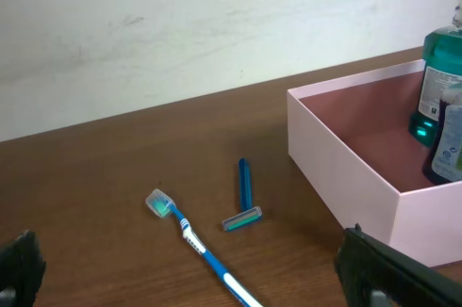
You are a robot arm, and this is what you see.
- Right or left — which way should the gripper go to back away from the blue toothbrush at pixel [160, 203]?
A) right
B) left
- A
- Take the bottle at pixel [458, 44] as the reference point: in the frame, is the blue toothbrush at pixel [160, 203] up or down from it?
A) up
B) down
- B
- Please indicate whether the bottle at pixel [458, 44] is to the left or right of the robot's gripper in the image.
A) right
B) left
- A
